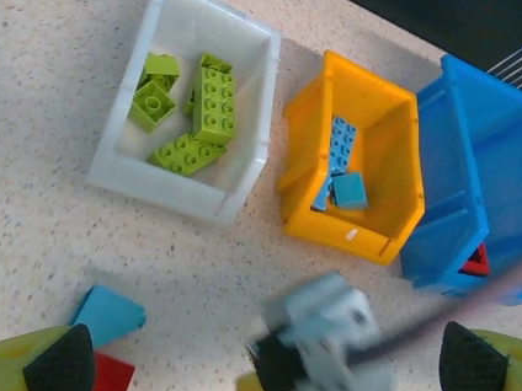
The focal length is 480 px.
Could you work out how the red lego near (115,374) must move to reach the blue lego near (111,315), in terms of the camera's left/right, up/down and forward/back?

0.006 m left / 0.035 m up / 0.013 m forward.

Is the white bin near (185,23) slimmer than 0.093 m?

No.

What is the camera-frame offset (left/right, up/down, forward/back) of the blue lego near (111,315) relative to the lime green lego near (185,155)?

0.036 m left / 0.111 m down / 0.089 m back.

